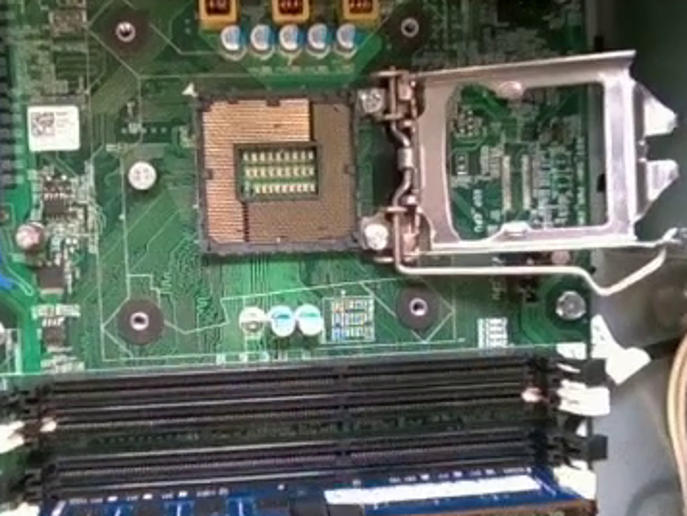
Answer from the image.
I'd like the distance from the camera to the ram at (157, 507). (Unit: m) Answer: Its depth is about 0.185 m.
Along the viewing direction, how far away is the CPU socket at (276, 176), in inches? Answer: Approximately 7.9 in.
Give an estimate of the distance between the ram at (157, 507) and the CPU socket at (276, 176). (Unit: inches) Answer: Just about 3.5 in.
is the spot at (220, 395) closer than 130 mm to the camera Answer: Nope.
